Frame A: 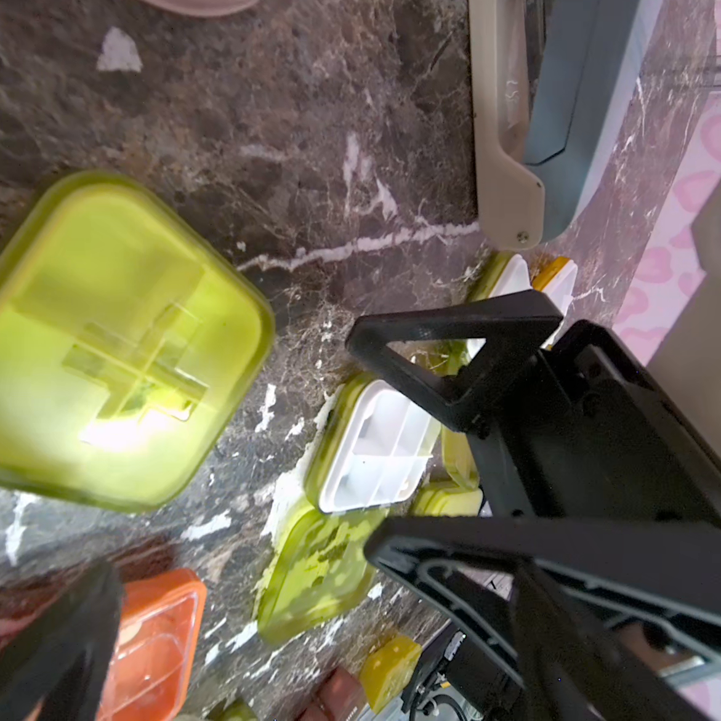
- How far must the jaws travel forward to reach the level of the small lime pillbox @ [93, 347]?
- 2.3 cm
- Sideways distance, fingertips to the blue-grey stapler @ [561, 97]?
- 10.3 cm to the right
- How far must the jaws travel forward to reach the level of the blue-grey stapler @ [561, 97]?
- 13.5 cm
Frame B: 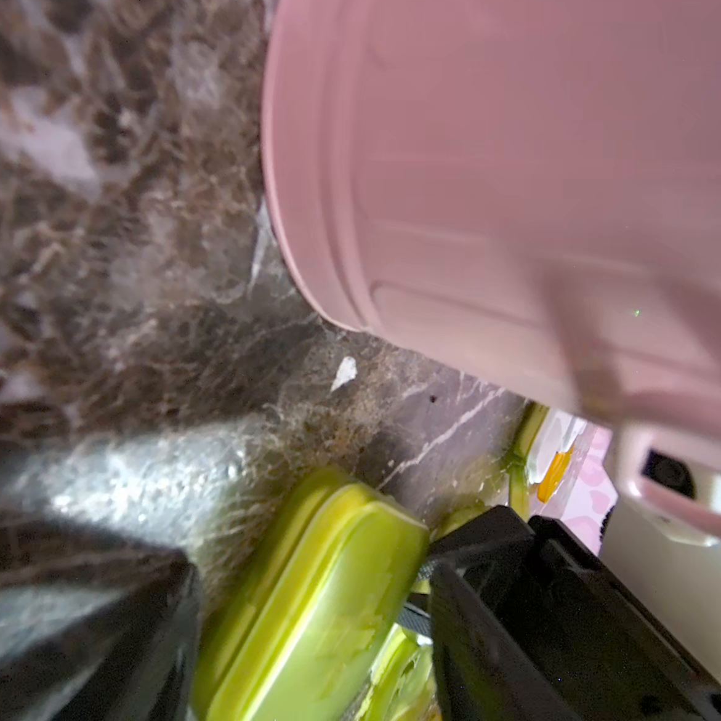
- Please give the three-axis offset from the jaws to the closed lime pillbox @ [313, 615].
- 0.0 cm to the left, then 1.3 cm down, then 0.2 cm forward
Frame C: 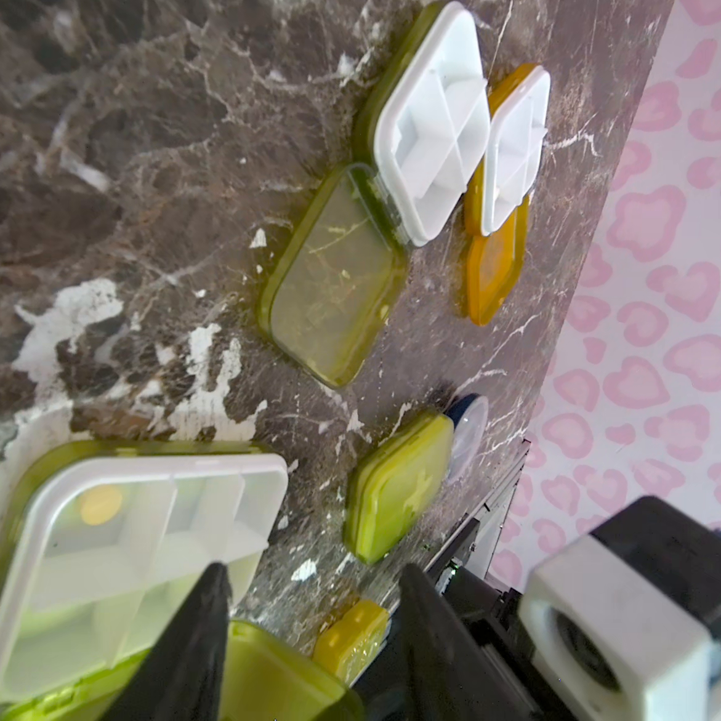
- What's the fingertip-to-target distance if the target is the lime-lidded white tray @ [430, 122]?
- 15.2 cm
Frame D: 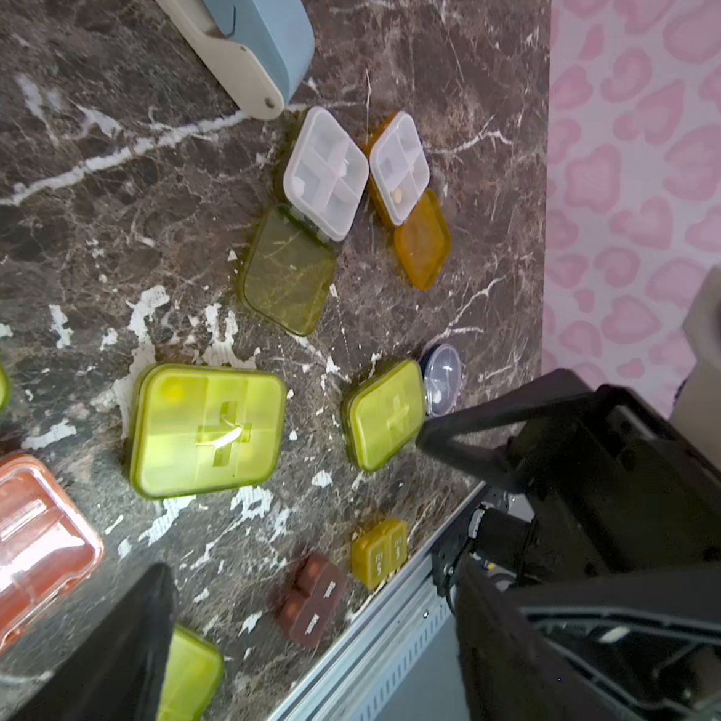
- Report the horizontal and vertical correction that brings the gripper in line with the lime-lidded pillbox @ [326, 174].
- 0.9 cm to the right, then 6.1 cm up
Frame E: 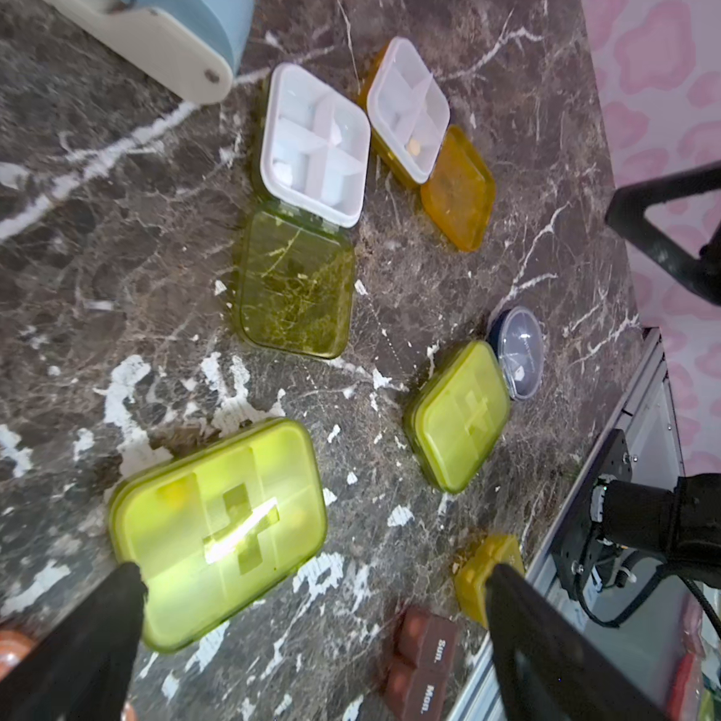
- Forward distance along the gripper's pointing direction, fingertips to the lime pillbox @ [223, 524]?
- 6.7 cm
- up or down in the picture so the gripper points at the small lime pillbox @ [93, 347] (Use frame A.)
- Up
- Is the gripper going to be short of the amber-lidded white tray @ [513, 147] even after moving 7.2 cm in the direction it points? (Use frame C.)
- Yes
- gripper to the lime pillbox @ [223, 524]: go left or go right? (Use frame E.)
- Left
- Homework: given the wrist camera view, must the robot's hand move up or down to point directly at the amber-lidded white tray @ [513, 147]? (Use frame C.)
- Up
